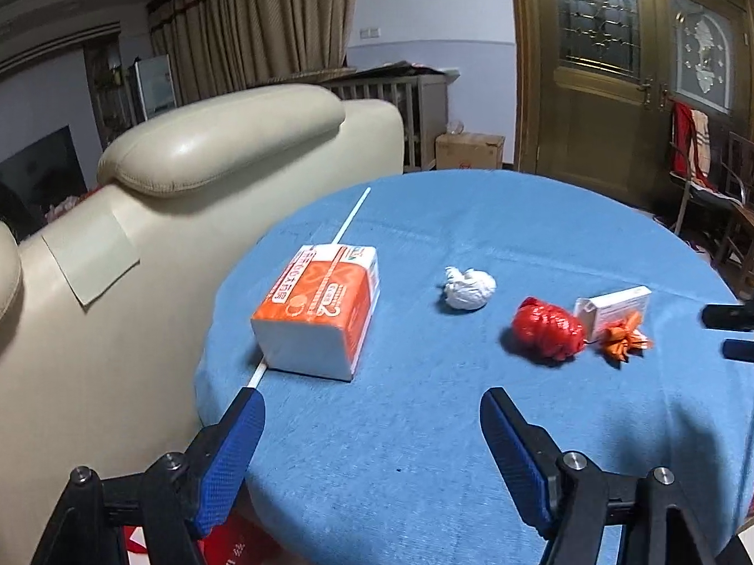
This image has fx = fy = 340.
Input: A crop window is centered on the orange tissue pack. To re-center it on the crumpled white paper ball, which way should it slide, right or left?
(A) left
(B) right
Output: B
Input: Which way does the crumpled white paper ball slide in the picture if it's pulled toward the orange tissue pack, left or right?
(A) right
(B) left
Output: B
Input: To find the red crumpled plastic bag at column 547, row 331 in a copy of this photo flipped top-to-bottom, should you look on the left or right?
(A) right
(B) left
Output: A
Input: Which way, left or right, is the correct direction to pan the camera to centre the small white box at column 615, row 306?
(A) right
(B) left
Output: A
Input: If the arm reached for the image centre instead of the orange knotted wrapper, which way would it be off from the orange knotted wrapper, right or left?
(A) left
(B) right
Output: A
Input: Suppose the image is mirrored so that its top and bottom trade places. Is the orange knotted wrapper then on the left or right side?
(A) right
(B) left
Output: A
